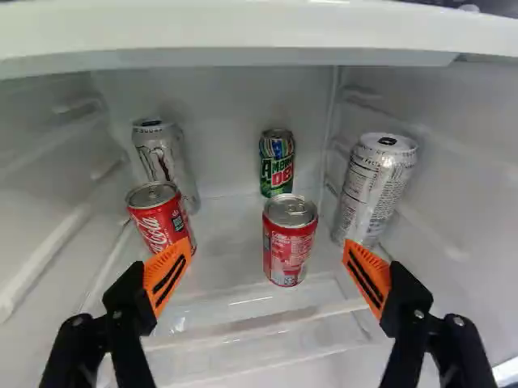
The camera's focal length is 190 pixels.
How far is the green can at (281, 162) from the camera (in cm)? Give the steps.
Real span ≈ 6.0 cm
Edges: (260, 162), (294, 162)
Span in pixels = 294 - 260 = 34 px
Distance = focal length * real span / span in pixels = 190 * 6.0 / 34 = 33.5 cm
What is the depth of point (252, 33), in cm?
7.2
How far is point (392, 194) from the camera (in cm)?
20.7
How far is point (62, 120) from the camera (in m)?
0.216
